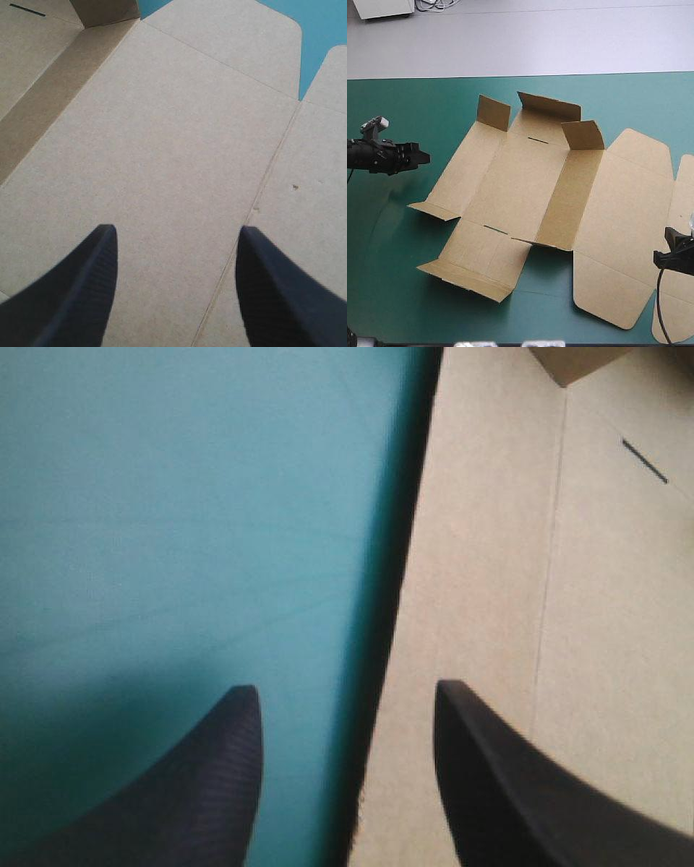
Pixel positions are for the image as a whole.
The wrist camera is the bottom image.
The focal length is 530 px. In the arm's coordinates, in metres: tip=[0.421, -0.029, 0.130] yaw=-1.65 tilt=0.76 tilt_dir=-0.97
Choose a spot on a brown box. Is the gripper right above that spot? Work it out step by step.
Brown box: pixel (509, 618)
Spot straight below the gripper: (236, 698)
Error right in the image ≈ 0.137 m
Error up in the image ≈ 0.023 m
Image right, in the arm's axes = (cos(yaw), sin(yaw)) = (cos(-1.65), sin(-1.65)) = (-0.079, -0.997)
Image up, in the arm's axes = (-sin(yaw), cos(yaw)) = (0.997, -0.079)
Move = error right * image right + error up * image up = 0.137 * (-0.079, -0.997) + 0.023 * (0.997, -0.079) = (0.012, -0.138) m
New position = tip + move = (0.421, -0.029) + (0.012, -0.138) = (0.433, -0.167) m
Distance to move = sqrt(0.012^2 + (-0.138)^2) = 0.139 m
Lined up (within 0.02 m)? 0.139 >= 0.02, so no
